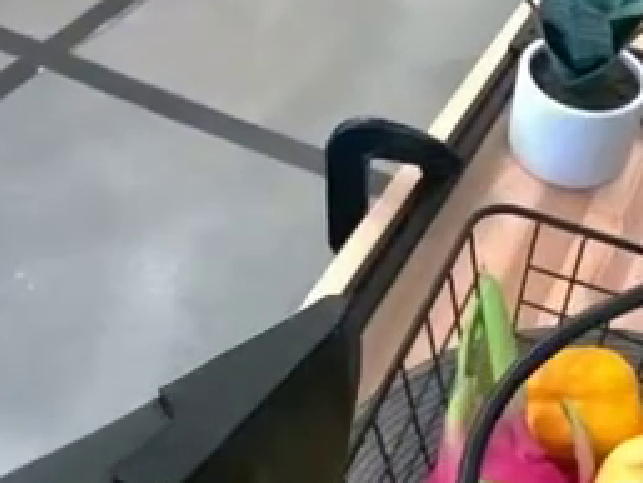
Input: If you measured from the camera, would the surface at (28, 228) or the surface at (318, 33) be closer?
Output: The surface at (28, 228).
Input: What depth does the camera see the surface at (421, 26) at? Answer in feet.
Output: Around 6.7 feet.
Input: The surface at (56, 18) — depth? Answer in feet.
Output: Around 7.0 feet.
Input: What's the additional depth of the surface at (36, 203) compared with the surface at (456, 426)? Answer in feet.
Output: Around 4.5 feet.
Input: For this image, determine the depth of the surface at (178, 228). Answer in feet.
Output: Around 5.5 feet.
